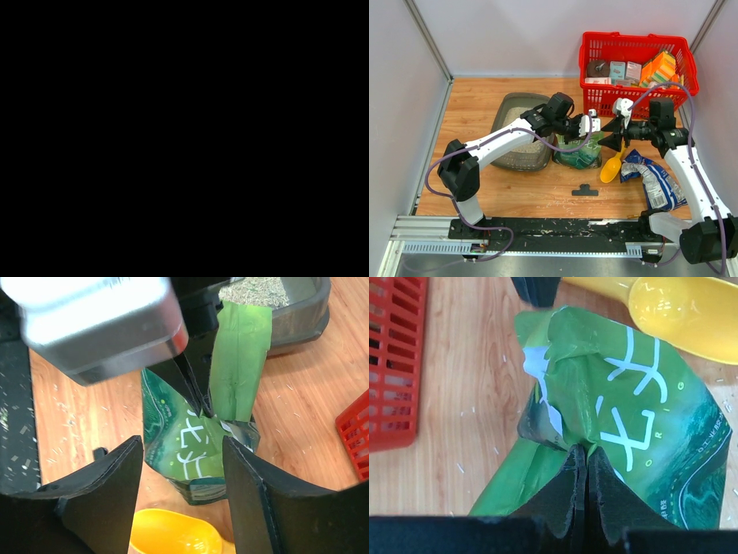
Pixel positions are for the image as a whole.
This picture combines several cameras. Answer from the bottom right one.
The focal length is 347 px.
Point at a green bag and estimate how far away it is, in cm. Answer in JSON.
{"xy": [637, 418], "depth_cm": 15.8}
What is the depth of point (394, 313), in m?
0.319
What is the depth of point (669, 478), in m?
0.179
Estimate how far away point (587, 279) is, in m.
0.305
